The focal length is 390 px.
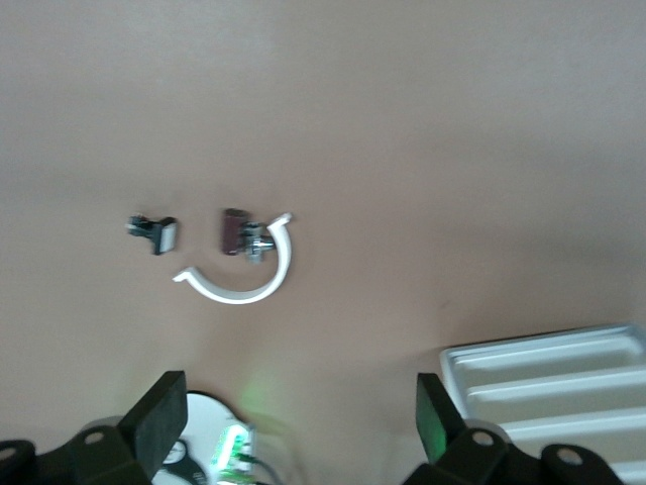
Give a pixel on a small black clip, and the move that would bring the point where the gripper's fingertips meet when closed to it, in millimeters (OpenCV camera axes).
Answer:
(156,232), offset (-224, -82, 377)

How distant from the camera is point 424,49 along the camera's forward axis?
45.2cm

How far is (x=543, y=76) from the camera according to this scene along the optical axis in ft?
1.489

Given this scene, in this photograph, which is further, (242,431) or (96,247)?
(242,431)

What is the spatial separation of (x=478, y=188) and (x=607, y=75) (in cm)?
18.5

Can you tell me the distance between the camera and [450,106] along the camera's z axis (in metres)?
0.475

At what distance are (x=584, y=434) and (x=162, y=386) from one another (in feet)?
1.689

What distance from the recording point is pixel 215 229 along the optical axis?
0.564 meters

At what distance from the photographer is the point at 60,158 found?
0.538 metres

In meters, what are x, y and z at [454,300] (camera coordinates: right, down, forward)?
(0.191, 0.080, 0.582)

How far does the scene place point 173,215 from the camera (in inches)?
22.06

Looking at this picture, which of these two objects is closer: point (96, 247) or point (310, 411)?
point (96, 247)

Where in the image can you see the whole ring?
(240, 298)

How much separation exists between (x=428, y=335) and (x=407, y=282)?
4.04 inches

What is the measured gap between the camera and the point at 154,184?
0.543 metres

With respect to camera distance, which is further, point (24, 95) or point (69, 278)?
point (69, 278)

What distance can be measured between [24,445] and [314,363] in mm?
570

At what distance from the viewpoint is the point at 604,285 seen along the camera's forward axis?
0.555 m

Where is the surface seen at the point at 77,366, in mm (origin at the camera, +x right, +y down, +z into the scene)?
(-444, 213, 692)
